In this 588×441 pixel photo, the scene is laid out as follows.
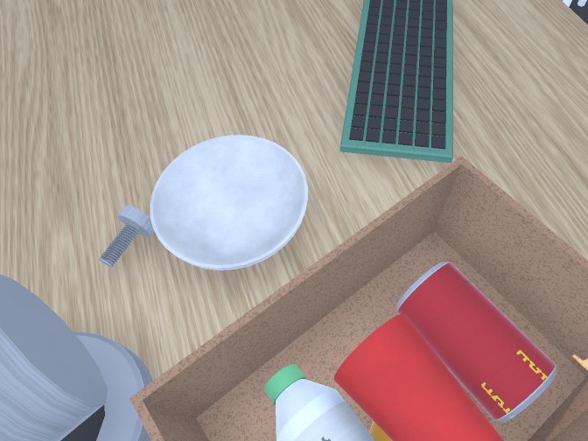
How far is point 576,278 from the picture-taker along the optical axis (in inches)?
12.02

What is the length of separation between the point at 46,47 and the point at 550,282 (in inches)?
27.63

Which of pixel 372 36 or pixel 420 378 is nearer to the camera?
pixel 420 378

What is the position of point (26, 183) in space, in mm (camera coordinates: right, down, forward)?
(-305, -43, 526)

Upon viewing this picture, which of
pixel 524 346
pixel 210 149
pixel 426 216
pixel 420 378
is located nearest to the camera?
pixel 420 378

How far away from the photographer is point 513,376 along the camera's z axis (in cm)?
31.0

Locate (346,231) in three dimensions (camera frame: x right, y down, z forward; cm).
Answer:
(5.7, 1.2, 45.8)

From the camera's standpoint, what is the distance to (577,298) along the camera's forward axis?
317 millimetres

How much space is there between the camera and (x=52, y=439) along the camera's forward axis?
0.264 m

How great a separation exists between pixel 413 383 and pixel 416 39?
0.475 m

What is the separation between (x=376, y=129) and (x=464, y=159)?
0.174 meters

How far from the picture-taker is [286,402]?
306 mm

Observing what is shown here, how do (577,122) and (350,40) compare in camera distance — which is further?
(350,40)

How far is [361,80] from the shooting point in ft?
1.783

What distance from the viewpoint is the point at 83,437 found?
33.2 centimetres

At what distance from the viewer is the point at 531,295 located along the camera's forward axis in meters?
0.364

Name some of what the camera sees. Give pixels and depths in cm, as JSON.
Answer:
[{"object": "bolt", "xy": [127, 234], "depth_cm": 45.1}, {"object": "can", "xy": [477, 341], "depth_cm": 32.5}, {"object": "bowl", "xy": [229, 202], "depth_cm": 48.4}]

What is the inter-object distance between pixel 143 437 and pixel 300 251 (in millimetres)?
212
